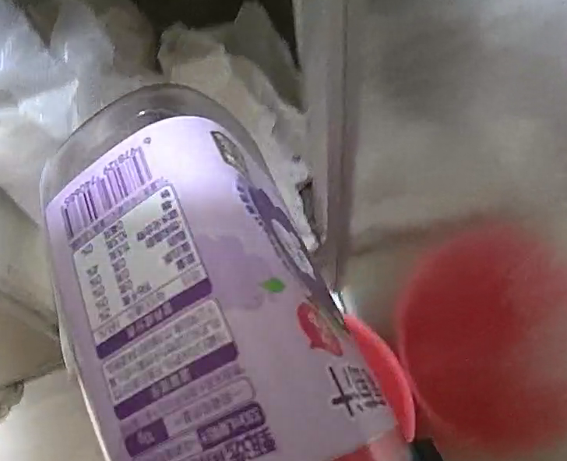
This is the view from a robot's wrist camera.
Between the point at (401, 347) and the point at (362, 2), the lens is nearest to the point at (362, 2).
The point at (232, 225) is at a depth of 0.09 metres.
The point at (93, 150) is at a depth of 0.11 metres.
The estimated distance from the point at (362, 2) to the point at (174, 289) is 0.18 metres.
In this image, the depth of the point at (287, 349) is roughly 0.09 metres.
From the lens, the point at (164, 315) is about 0.09 metres away.
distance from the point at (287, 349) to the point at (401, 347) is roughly 0.31 metres
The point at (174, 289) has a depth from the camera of 0.09 metres.
